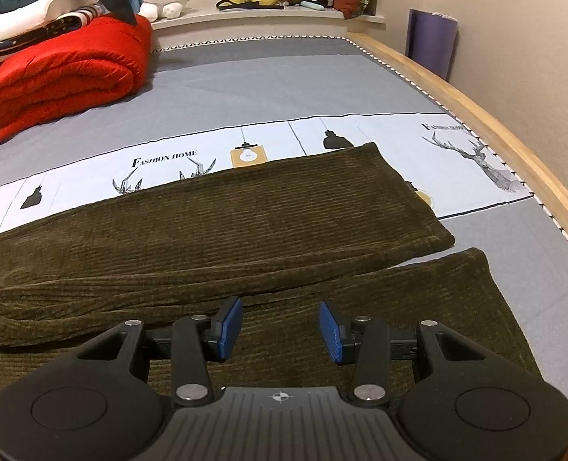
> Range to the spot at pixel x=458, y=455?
Along the camera's viewing axis, the spot at pixel x=458, y=455 is 34 millimetres out.
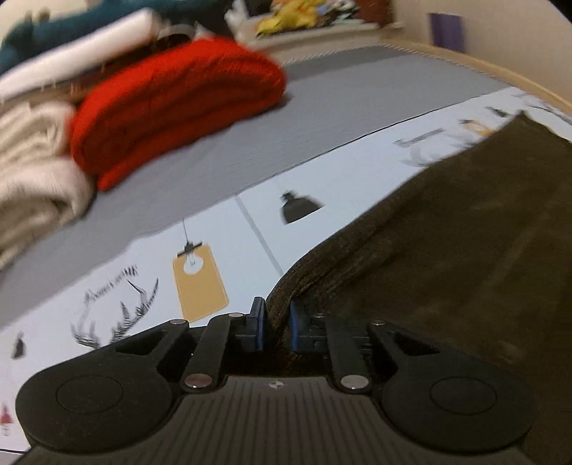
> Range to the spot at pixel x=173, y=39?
Along the camera's viewing axis, the spot at pixel x=173, y=39 is 545 millimetres out.
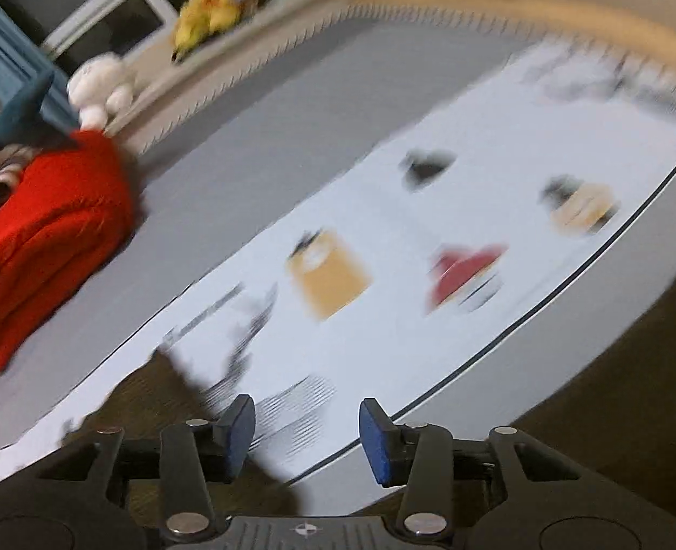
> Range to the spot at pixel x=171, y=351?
Along the camera's viewing axis, the spot at pixel x=171, y=351 is 449 millimetres out.
